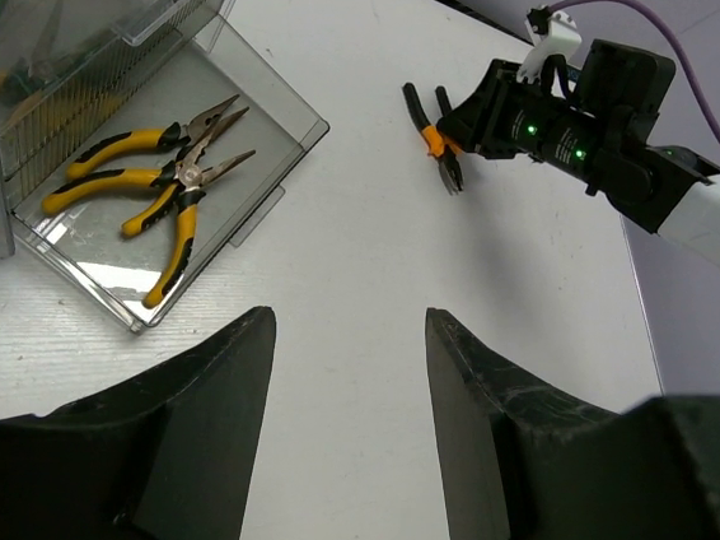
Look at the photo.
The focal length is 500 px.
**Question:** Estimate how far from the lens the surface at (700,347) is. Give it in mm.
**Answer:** 741 millimeters

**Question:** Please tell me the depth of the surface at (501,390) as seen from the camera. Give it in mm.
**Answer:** 84 millimeters

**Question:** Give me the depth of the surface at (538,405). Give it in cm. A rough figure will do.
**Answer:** 8 centimeters

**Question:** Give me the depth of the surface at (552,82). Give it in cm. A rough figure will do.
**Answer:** 47 centimeters

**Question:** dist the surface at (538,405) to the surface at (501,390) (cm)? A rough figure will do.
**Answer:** 1 centimeter

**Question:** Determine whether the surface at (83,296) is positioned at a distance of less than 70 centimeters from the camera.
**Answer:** yes

